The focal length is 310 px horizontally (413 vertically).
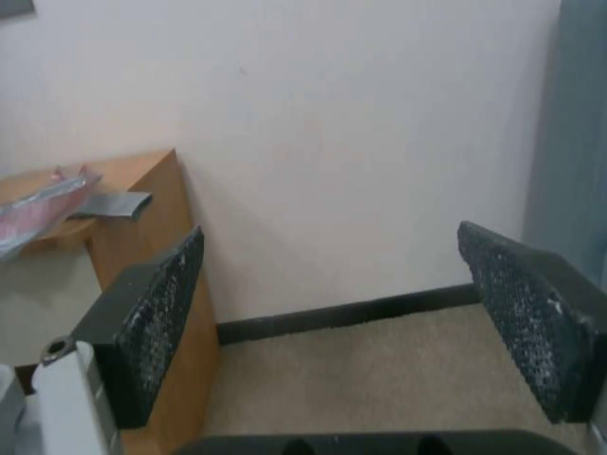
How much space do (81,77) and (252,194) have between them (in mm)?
396

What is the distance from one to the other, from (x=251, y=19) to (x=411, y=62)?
1.143 ft

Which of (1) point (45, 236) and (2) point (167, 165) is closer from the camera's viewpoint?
(1) point (45, 236)

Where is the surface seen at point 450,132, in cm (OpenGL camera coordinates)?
(34.6, 16.6, -71.6)

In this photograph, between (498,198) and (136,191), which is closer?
(136,191)

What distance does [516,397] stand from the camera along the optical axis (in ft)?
2.228

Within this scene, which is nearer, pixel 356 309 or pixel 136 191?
pixel 136 191

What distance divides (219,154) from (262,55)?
18.8 centimetres

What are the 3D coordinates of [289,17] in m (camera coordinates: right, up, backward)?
(-0.030, 0.321, -0.621)

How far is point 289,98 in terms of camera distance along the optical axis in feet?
2.210

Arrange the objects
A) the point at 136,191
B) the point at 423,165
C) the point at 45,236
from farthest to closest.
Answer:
the point at 423,165
the point at 136,191
the point at 45,236

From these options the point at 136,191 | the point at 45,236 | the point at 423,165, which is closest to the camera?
the point at 45,236

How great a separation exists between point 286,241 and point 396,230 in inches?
11.31

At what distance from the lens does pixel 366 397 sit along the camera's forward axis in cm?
72.9

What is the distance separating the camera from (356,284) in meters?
0.834

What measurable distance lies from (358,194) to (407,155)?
0.136 meters

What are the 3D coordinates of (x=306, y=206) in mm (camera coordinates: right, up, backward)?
(6, 36, -758)

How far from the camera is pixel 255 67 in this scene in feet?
2.125

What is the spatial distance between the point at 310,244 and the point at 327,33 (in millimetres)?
373

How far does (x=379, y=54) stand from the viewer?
653 mm

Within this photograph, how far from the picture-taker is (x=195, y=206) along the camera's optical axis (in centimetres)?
74.5

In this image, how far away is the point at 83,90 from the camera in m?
0.635

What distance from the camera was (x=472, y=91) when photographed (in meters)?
0.687
